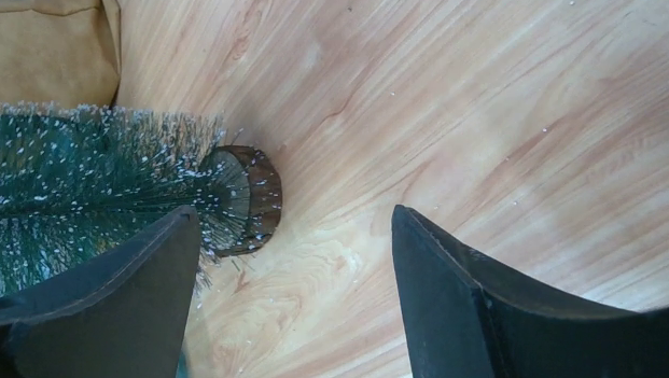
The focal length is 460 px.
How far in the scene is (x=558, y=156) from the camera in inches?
7.52

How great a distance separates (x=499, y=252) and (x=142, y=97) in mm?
422

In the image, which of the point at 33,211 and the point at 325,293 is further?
the point at 325,293

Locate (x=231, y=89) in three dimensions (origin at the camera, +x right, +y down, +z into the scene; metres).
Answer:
(-0.084, -0.080, 0.364)

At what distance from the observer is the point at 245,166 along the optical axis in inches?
11.78

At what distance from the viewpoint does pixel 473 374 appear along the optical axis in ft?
0.275

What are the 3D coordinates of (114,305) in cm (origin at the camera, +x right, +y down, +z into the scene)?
(-4.0, 2.1, 8.2)

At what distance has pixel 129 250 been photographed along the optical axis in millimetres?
105

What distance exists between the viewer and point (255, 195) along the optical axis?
0.981ft

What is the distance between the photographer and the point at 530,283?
9.0cm

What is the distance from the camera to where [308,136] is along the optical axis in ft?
0.976

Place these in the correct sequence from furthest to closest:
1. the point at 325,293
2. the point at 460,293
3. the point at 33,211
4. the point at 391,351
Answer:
the point at 325,293, the point at 391,351, the point at 33,211, the point at 460,293

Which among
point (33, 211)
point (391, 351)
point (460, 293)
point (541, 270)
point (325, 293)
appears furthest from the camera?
point (325, 293)

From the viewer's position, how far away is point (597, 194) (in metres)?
0.182

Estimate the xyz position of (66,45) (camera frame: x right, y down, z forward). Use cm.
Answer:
(-31.1, -16.6, 50.2)

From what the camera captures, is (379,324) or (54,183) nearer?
(54,183)

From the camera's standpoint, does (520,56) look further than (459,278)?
Yes

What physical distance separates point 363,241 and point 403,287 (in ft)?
0.426

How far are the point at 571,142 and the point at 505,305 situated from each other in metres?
0.135

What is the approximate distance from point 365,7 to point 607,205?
6.30 inches

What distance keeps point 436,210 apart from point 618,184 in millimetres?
78

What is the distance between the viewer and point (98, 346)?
0.247 feet

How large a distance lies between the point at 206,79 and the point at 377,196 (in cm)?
21.6
